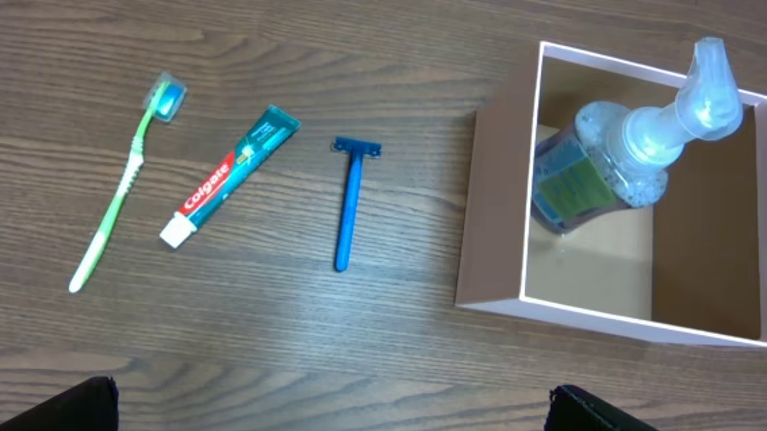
gripper needs to line up with the box seen at <651, 277> — move left or right? right
Is the straight-line distance between the gripper's fingertips and the bottle at most 0.4 meters? Return a boolean. true
For the bottle to reach the box seen at <651, 277>, which vertical direction in the image does it need to move? down
